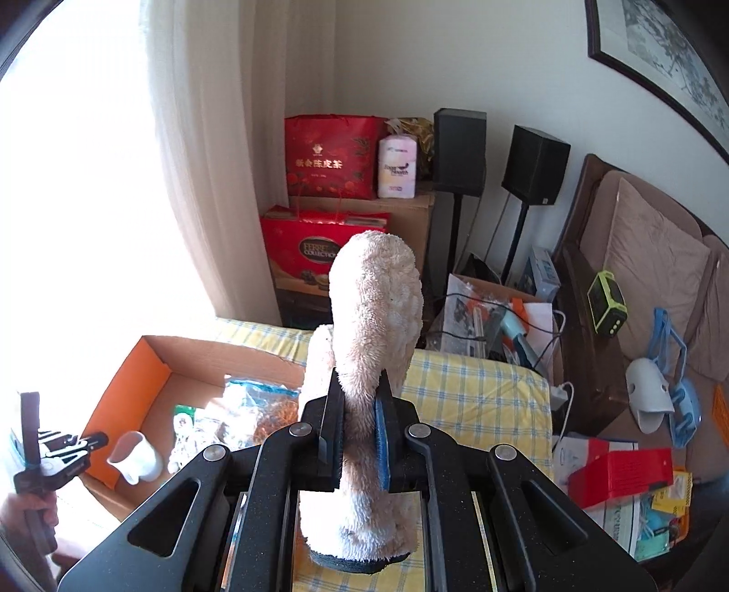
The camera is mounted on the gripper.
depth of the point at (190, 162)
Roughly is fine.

Approximately 35 cm.

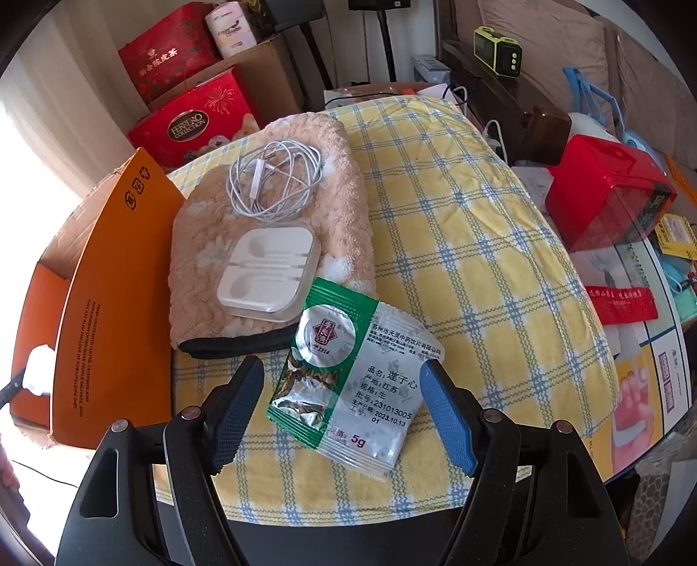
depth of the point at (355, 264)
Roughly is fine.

Approximately 14 cm.

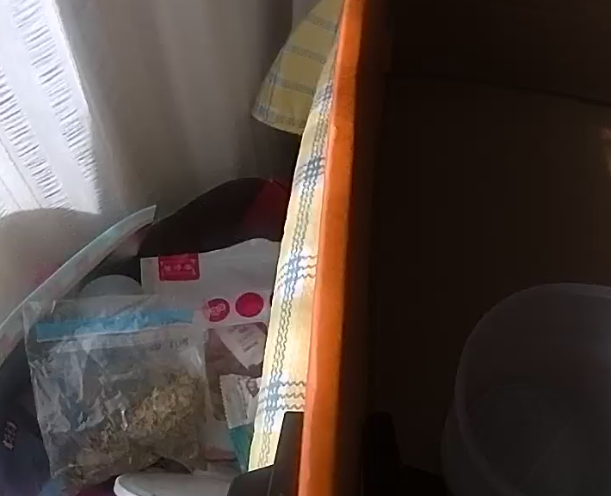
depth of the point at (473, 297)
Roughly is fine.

Approximately 17 cm.

